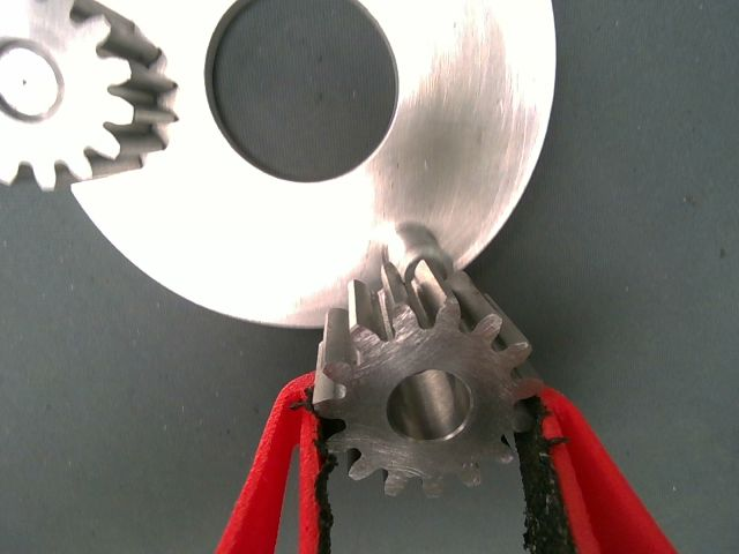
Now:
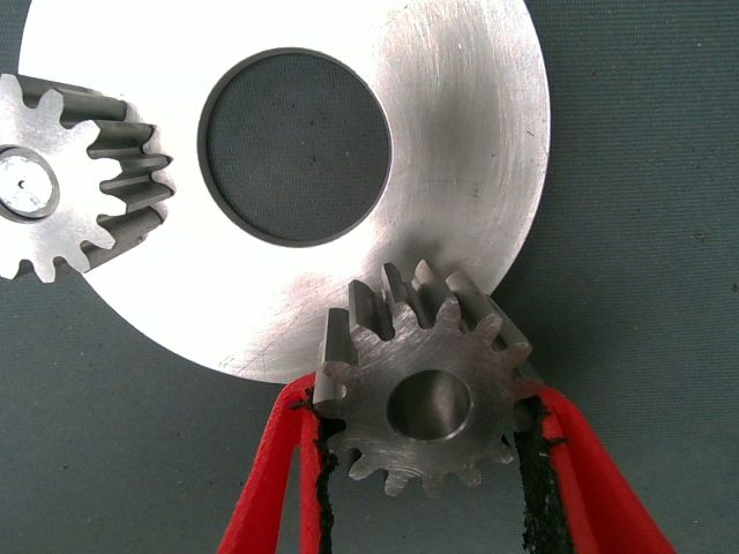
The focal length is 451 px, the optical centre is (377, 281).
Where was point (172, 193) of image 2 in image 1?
[176, 119]
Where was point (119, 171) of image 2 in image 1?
[128, 76]
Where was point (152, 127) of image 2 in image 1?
[159, 50]
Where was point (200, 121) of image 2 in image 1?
[208, 48]
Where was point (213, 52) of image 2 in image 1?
out of view
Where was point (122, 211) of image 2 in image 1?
[129, 120]
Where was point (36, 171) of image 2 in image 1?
[41, 67]
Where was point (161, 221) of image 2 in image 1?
[162, 146]
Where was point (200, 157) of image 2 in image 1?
[207, 85]
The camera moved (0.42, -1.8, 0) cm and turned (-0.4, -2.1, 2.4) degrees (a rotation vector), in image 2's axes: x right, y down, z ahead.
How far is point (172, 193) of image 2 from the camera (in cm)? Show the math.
Match in image 1: (176, 119)
Lens distortion: small
Corrected for the turn = (176, 119) rotated by (0.4, 2.1, -2.4) degrees = (189, 126)
Disparity in y = 126 - 193 = -67 px
Pixels from centre = 126 - 281 = -155 px
Depth = (focal length × move down - pixels from centre × move ahead) / disparity = (451 × (-1.8) - (-155) × 0) / (-67) = (-811.8 - 0) / (-67) = -811.8 / (-67) = 12.1 cm
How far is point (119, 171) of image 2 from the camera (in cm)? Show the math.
Match in image 1: (128, 76)
Lens distortion: small
Corrected for the turn = (128, 76) rotated by (0.4, 2.1, -2.4) degrees = (140, 86)
Disparity in y = 86 - 171 = -85 px
Pixels from centre = 86 - 281 = -195 px
Depth = (focal length × move down - pixels from centre × move ahead) / disparity = (451 × (-1.8) - (-195) × 0) / (-85) = (-811.8 - 0) / (-85) = -811.8 / (-85) = 9.6 cm
